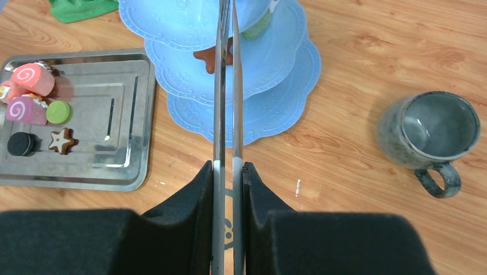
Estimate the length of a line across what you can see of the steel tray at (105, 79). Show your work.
True size ≈ 25.8 cm
Edge pixels: (77, 52), (77, 188)
Size in pixels = 188 − 52 = 136 px
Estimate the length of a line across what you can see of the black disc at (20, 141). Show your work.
True size ≈ 4.5 cm
Edge pixels: (20, 132), (20, 155)
Size in pixels = 155 − 132 = 23 px
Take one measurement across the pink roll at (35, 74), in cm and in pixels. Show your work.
True size ≈ 5.3 cm
Edge pixels: (28, 90), (41, 64)
Size in pixels = √((41 − 28)² + (90 − 64)²) = 29 px
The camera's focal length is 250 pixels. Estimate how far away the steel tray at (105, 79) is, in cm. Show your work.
Distance = focal length × true size / size in pixels = 250 × 25.8 / 136 = 47.4 cm
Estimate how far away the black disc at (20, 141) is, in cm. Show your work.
Distance = focal length × true size / size in pixels = 250 × 4.5 / 23 = 48.9 cm
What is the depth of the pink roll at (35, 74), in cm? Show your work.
Distance = focal length × true size / size in pixels = 250 × 5.3 / 29 = 45.7 cm
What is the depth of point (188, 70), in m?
0.313
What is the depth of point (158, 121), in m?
0.431
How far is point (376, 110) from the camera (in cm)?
37.0
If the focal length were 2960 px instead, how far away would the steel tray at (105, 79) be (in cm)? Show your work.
Distance = focal length × true size / size in pixels = 2960 × 25.8 / 136 = 561.5 cm
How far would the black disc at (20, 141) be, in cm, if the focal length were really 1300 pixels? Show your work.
Distance = focal length × true size / size in pixels = 1300 × 4.5 / 23 = 254.3 cm
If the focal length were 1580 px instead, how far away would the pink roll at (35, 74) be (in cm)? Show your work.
Distance = focal length × true size / size in pixels = 1580 × 5.3 / 29 = 288.8 cm
